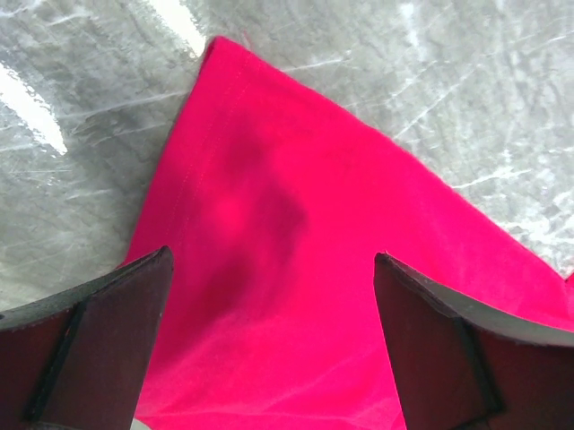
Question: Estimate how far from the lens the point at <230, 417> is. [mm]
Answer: 246 millimeters

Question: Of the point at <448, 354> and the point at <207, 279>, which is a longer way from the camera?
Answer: the point at <207, 279>

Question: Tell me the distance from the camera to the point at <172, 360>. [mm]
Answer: 206 millimeters

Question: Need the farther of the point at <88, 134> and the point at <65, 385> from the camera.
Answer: the point at <88, 134>

